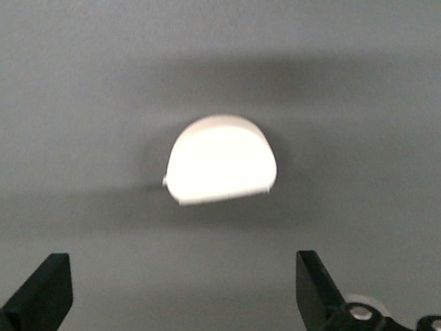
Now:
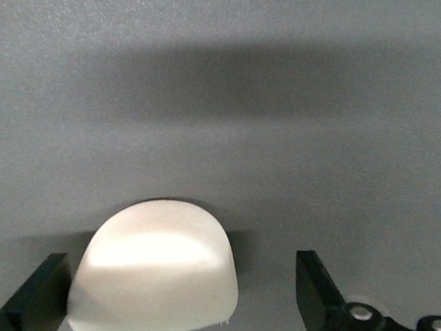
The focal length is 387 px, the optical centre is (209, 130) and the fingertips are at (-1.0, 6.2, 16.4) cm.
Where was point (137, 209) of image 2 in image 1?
[209, 120]
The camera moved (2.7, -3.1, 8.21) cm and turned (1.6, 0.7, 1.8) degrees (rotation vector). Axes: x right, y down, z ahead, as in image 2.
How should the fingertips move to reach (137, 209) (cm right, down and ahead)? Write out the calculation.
Match in image 1: (209, 120)
Lens distortion: small
With the camera's turn undone = (209, 120) rotated by (-1.6, -0.7, -1.8) degrees = (204, 131)
Parallax in y = 131 − 209 = -78 px
Pixels from centre = 131 − 130 = 1 px
Depth = (focal length × move down − pixels from centre × move ahead) ÷ parallax = (387 × (-3.1) − 1 × 8.21) ÷ (-78) = (-1199.7 − 8.21) ÷ (-78) = -1207.91 ÷ (-78) = 15.5 cm
Right of the camera = (x − centre x) × depth ÷ focal length = (137 − 209) × 15.5 ÷ 387 = -2.9 cm
Down from the camera = (y − centre y) × depth ÷ focal length = (209 − 130) × 15.5 ÷ 387 = 3.2 cm
From the fingertips = (right, down, depth) − fingertips = (-2.9, 3.2, 15.5) − (-1.0, 6.2, 16.4) = (-1.9, -3.0, -0.9) cm
Is that point where the fingertips would close? no
